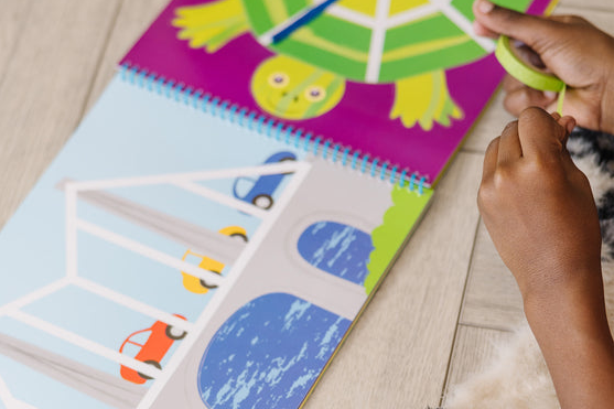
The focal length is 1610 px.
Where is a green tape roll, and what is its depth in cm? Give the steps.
Location: (528, 71)
Endpoints: (496, 46), (563, 98)
Size in the image = sqrt((563 - 496)^2 + (98 - 46)^2) = 85 px
Actual size: about 5.2 cm
Distance from the camera = focal length * actual size / size in the image = 1610 * 5.2 / 85 = 98.5 cm
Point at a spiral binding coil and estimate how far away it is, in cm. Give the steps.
Location: (272, 129)
Endpoints: (118, 67), (427, 186)
Size in the image = sqrt((427 - 118)^2 + (186 - 67)^2) = 331 px
Actual size: about 21.6 cm
Distance from the camera = focal length * actual size / size in the image = 1610 * 21.6 / 331 = 105.1 cm
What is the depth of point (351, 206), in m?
1.021
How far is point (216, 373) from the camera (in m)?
0.969
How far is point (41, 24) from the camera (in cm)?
112.7
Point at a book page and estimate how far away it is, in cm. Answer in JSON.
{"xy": [146, 327], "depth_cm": 98.7}
